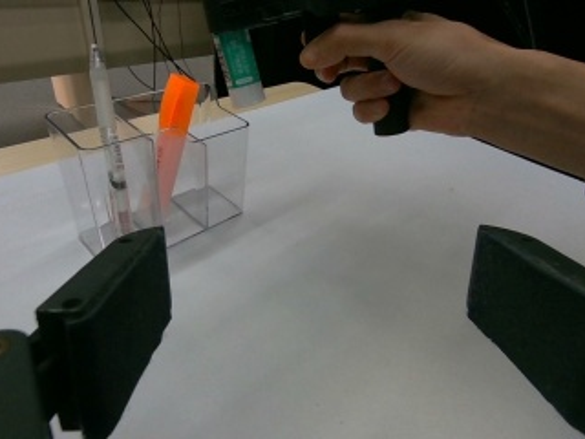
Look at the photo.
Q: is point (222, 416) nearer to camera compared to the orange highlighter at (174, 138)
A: yes
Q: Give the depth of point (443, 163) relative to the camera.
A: ~493 millimetres
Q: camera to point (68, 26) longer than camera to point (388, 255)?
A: yes
